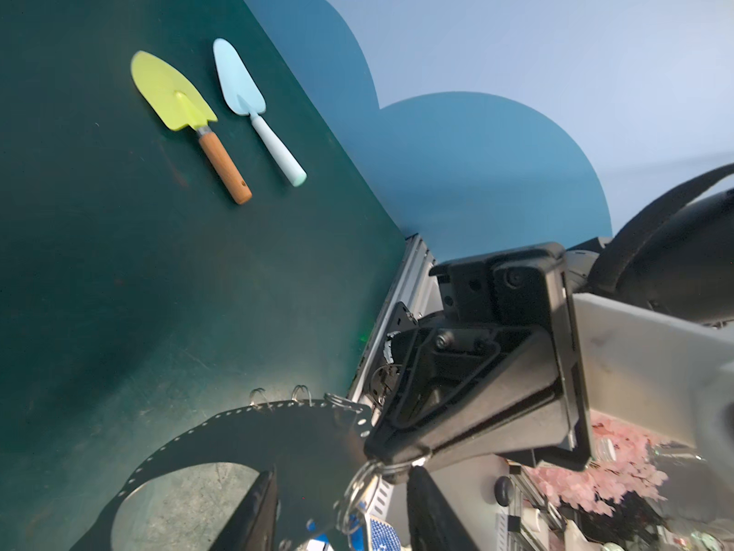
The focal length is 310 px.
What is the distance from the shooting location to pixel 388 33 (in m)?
0.547

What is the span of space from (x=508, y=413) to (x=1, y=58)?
457 mm

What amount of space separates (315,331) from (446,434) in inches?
12.73

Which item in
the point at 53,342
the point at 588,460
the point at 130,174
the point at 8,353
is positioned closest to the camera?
the point at 588,460

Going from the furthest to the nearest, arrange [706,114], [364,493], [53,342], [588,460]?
1. [706,114]
2. [53,342]
3. [588,460]
4. [364,493]

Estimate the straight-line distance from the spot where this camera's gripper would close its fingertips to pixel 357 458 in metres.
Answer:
0.037

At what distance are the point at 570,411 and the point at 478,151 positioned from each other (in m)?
0.551

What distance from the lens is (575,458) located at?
153 millimetres

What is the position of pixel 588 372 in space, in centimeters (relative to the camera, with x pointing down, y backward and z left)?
(4.1, -14.2, -9.8)

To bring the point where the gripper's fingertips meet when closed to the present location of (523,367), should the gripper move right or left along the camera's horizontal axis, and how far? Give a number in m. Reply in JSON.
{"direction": "right", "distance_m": 0.071}

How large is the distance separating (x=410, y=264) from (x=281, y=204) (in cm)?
31.5

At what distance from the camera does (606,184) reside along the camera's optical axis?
0.578 meters

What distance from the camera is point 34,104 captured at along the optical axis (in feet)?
0.869

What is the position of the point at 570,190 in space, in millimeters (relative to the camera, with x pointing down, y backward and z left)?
(-138, -599, -360)

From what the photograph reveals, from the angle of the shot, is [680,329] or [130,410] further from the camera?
[130,410]

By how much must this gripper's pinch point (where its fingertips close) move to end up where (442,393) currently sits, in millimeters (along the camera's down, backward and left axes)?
(-5, -62, -45)

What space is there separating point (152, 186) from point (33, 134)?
0.300 feet

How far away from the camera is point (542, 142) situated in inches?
22.45

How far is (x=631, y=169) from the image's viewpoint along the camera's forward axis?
55.8 centimetres

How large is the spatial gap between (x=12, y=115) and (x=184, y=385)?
0.850 feet

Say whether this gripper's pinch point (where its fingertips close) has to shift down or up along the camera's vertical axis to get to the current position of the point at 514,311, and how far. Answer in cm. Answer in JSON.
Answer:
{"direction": "up", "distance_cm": 4.4}

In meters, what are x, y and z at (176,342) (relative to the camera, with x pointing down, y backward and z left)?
(0.061, -0.283, 0.188)

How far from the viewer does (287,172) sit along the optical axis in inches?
17.75

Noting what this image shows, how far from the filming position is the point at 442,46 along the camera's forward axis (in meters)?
0.537

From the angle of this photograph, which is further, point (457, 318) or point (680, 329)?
point (457, 318)

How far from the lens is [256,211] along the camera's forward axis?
0.410 m
